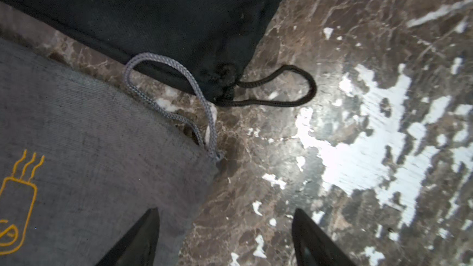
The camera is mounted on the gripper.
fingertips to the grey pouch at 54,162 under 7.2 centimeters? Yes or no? No
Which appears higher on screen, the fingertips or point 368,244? The fingertips
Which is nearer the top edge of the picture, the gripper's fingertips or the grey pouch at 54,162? The grey pouch at 54,162
